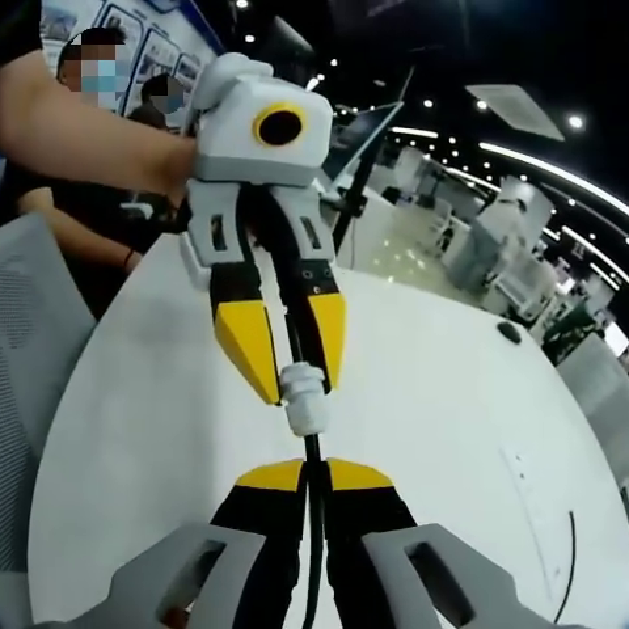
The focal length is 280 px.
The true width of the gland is 0.017 m.
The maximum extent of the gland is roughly 0.032 m.
